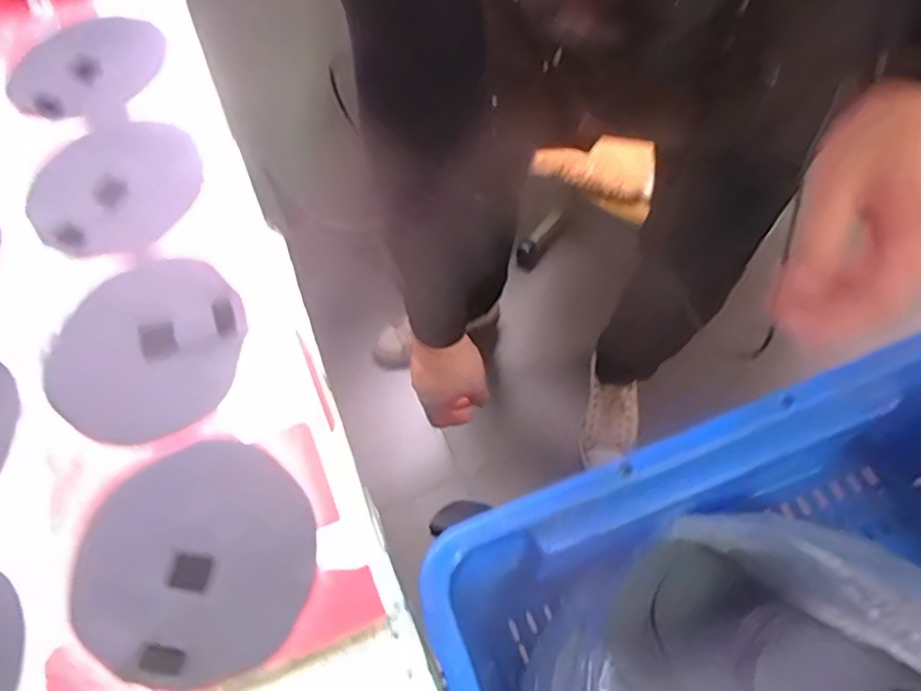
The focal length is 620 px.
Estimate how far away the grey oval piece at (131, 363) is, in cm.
44.5
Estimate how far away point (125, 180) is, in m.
0.501
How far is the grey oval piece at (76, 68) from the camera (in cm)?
56.9
